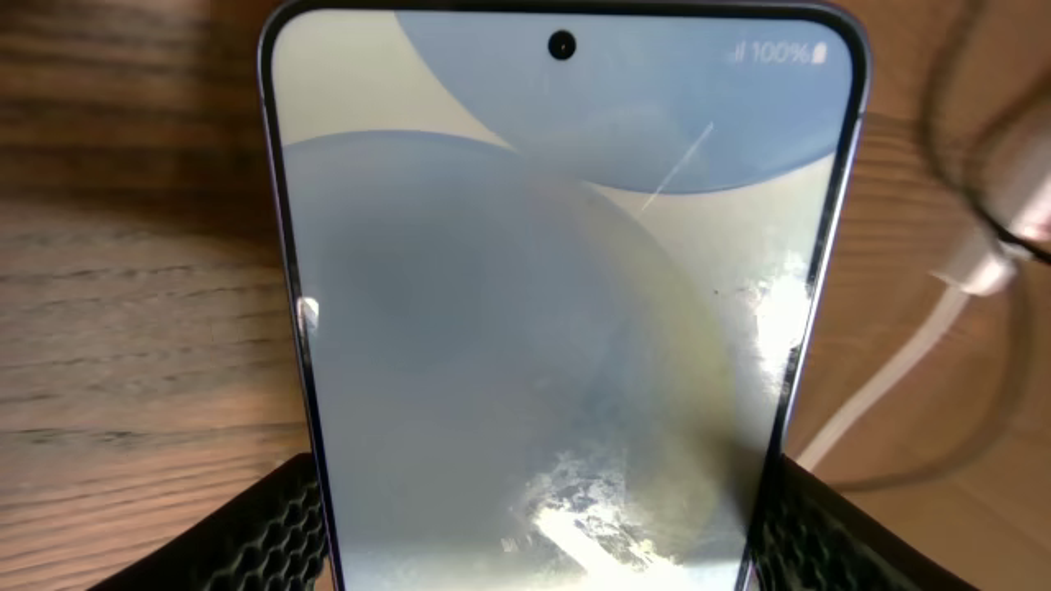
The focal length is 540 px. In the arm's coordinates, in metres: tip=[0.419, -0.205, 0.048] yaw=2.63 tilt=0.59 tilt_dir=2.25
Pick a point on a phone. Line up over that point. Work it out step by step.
Phone: pixel (560, 163)
Spot straight below the gripper: (521, 485)
Error right in the image ≈ 0.012 m
Error up in the image ≈ 0.055 m
Image right, in the arm's axes = (cos(yaw), sin(yaw)) = (cos(2.63), sin(2.63)) = (-0.872, 0.490)
Image up, in the arm's axes = (-sin(yaw), cos(yaw)) = (-0.490, -0.872)
Move = error right × image right + error up × image up = 0.012 × (-0.872, 0.490) + 0.055 × (-0.490, -0.872) = (-0.037, -0.042) m
Target = tip + move = (0.419, -0.205) + (-0.037, -0.042) = (0.382, -0.247) m
Length of the move = √((-0.037)² + (-0.042)²) = 0.056 m
Lined up before moving (within 0.02 m)? 0.056 ≥ 0.02, so no
